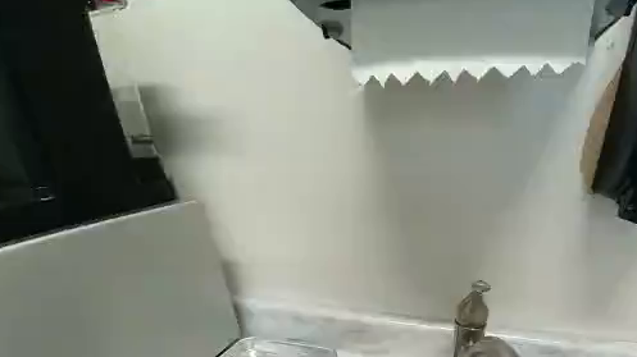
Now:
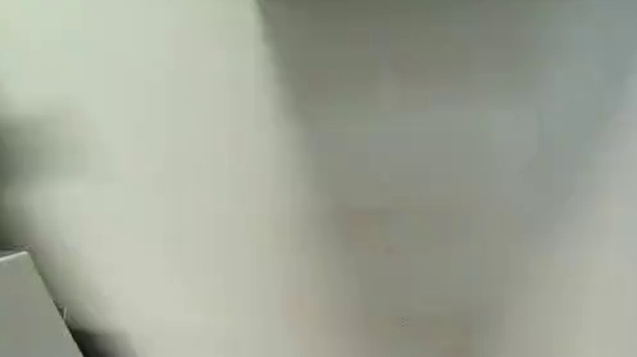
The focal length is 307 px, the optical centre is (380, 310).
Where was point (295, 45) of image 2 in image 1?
[378, 94]
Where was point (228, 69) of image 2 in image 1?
[339, 103]
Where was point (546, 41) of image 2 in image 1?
[511, 102]
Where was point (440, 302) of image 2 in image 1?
[447, 245]
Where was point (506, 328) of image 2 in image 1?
[486, 263]
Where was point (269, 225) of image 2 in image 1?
[350, 194]
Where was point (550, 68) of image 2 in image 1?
[513, 116]
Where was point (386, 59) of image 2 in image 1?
[427, 105]
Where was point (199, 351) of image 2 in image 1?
[291, 274]
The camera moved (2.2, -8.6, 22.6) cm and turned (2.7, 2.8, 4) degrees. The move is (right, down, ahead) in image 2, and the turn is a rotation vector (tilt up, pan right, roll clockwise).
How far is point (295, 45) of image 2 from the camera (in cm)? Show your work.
Match in image 1: (378, 94)
Lens distortion: small
Corrected for the turn = (378, 94) rotated by (-2.7, -2.8, -4) degrees = (349, 116)
Shift in y = 116 − 45 = 71 px
Pixels from centre = 116 − 310 = -194 px
Depth = (focal length × move down − pixels from centre × move ahead) / shift = (307 × (-8.6) − (-194) × 22.6) / 71 = (-2640.2 − (-4384.4)) / 71 = 1744.2 / 71 = 24.6 cm
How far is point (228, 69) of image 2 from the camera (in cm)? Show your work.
Match in image 1: (339, 103)
Lens distortion: small
Corrected for the turn = (339, 103) rotated by (-2.7, -2.8, -4) degrees = (311, 125)
Shift in x = 311 − 228 = 83 px
Pixels from centre = 311 − 380 = -69 px
Depth = (focal length × move right − pixels from centre × move ahead) / shift = (307 × 2.2 − (-69) × 22.6) / 83 = (675.4 − (-1559.4)) / 83 = 2234.8 / 83 = 26.9 cm
